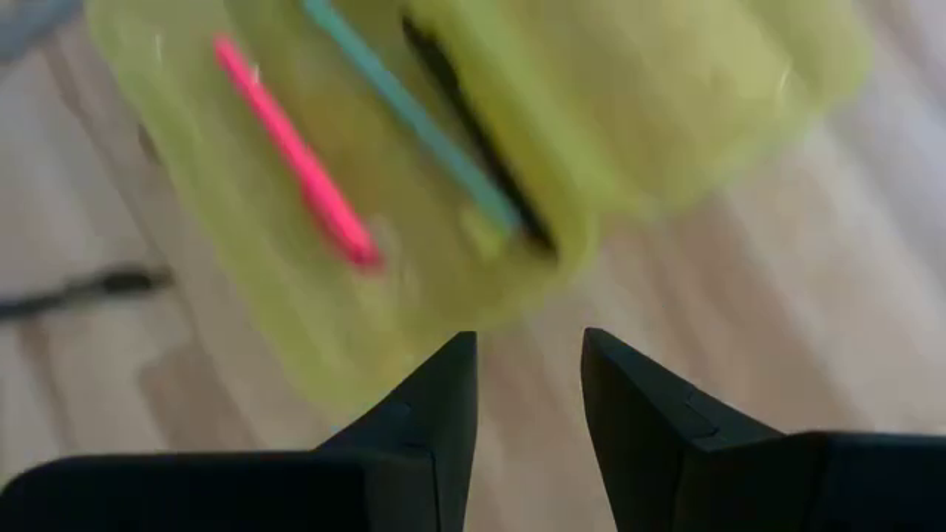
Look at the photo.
Gust hitting the hinged lid on its centre-facing side: would it move left or right in the photo?
Answer: right
Relative to the hinged lid, is a rightward gripper move in the camera view a move toward or away from it?
Answer: toward
